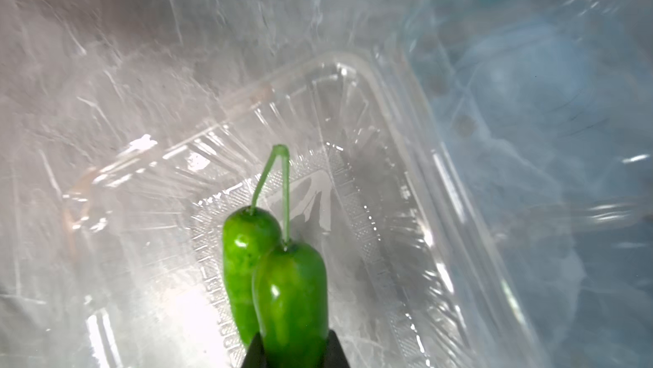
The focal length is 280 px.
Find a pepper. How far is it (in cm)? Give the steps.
Pixel: (284, 339)
Edge pixels: (253, 294), (327, 292)
Apparent size = sqrt((327 - 253)^2 + (294 - 292)^2) = 74 px
True size: about 2.2 cm
Distance from the camera = focal length * true size / apparent size = 280 * 2.2 / 74 = 8.3 cm
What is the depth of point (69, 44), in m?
0.19
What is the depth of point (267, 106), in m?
0.16
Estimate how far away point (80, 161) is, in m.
0.18
